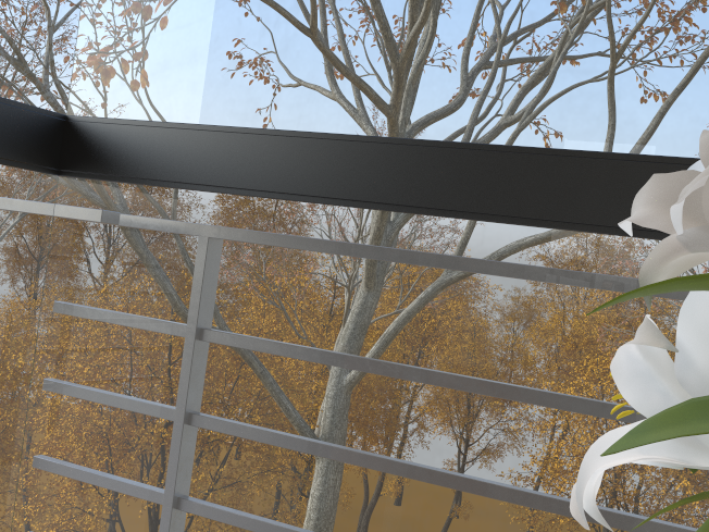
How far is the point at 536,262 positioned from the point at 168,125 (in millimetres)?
1993

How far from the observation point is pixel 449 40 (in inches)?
143

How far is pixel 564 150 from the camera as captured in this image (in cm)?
113

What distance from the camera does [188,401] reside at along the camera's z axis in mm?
6078

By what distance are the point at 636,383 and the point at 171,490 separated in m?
5.65

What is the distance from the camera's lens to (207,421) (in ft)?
19.8

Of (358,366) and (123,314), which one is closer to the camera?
(358,366)

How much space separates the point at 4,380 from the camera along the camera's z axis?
179 ft

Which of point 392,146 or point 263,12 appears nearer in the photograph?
point 392,146

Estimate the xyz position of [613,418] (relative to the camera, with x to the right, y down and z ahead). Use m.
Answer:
(1.32, 0.77, 4.91)

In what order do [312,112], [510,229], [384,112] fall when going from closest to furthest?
[510,229]
[312,112]
[384,112]

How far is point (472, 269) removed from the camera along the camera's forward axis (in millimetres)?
5323

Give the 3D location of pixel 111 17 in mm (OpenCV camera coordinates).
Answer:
(-1032, -1052, 4087)

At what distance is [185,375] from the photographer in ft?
19.8

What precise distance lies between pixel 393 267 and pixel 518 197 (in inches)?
1630

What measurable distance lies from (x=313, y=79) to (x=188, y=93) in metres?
0.57

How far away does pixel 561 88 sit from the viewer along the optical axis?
337cm

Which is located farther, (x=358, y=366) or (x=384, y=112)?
(x=384, y=112)

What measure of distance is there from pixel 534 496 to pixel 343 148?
166 inches

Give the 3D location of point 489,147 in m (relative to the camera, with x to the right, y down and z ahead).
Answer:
(0.16, -0.14, 1.17)

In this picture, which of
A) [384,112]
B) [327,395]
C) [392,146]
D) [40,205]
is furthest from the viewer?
[327,395]

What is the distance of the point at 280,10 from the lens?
11576 millimetres

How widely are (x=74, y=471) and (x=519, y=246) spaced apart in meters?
7.57
